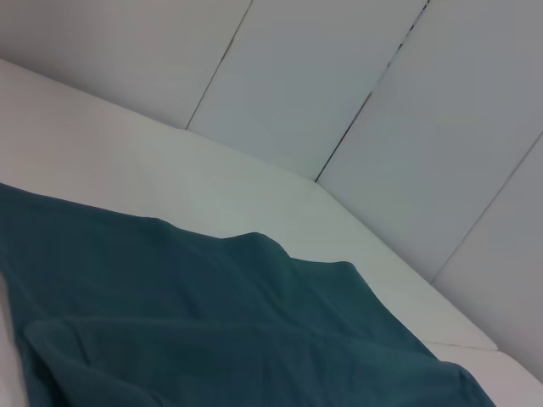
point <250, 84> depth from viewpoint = 1040 mm
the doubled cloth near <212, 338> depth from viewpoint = 424 mm
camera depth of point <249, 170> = 1014 mm
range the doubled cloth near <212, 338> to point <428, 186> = 760 mm
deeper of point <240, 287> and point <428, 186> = point <428, 186>
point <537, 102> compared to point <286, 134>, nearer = point <537, 102>
